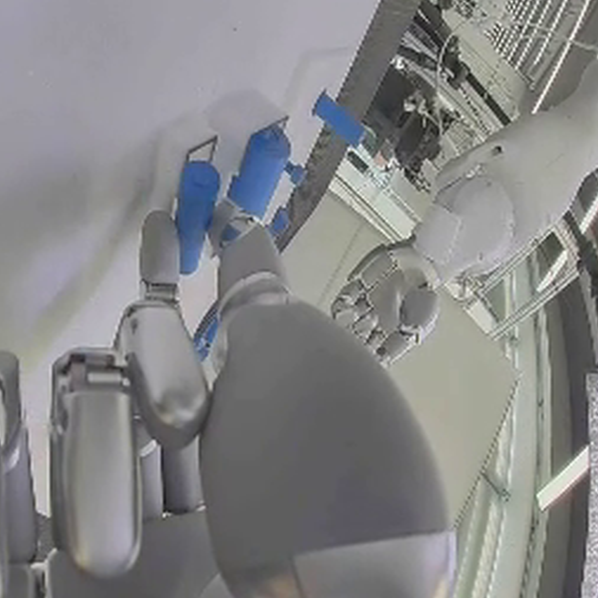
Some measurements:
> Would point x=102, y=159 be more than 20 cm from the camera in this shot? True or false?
False
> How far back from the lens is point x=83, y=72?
That's 5.8 cm.
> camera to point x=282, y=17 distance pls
The depth is 13.0 cm.
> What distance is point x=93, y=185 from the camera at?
About 8.2 cm.
